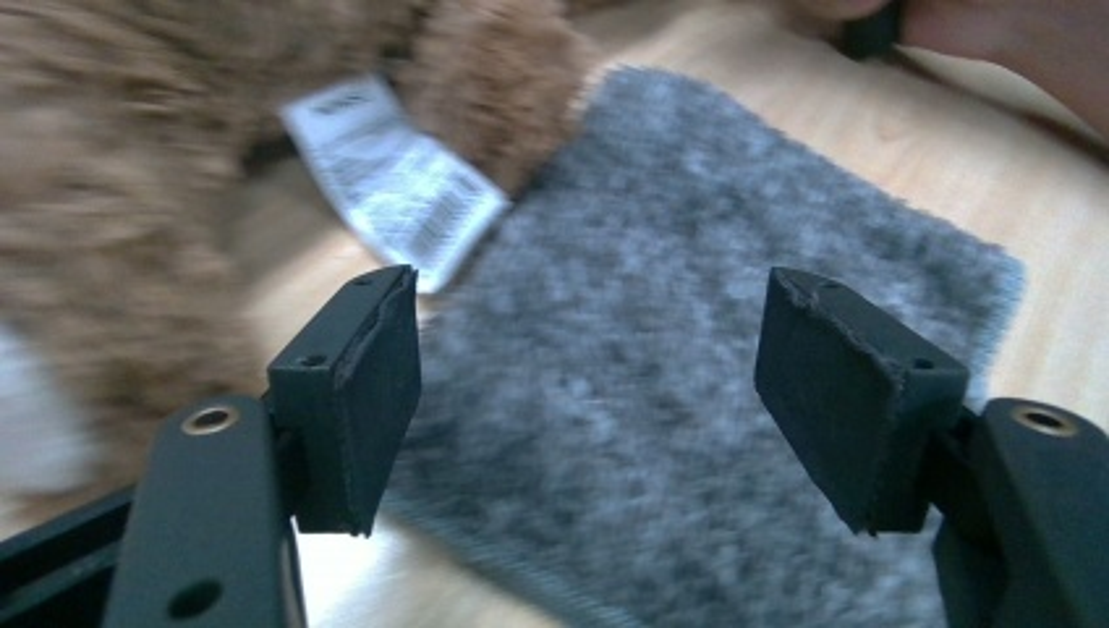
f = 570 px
Vertically in the image, from the grey fuzzy garment at <597, 469> to the white sewn-in label: up or down?
(a) up
(b) down
(a) up
Keeping the grey fuzzy garment at <597, 469> where it is, which way must the white sewn-in label be moved to reach it, right or left?
(a) left
(b) right
(b) right
Does the white sewn-in label measure under 2 inches across?
(a) Yes
(b) No
(a) Yes
